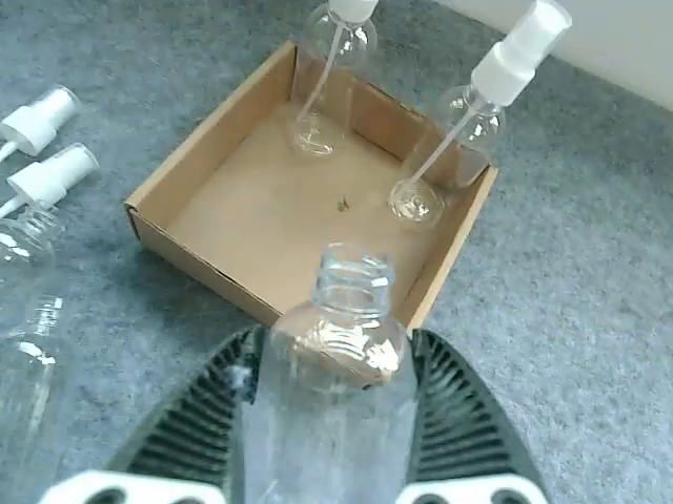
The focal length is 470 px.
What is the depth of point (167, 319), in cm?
25.1
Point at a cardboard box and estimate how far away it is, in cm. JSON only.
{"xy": [244, 212], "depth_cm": 28.4}
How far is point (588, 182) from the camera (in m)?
0.361
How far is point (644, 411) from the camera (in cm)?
29.2
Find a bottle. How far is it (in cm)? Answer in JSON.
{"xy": [340, 39], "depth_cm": 23.5}
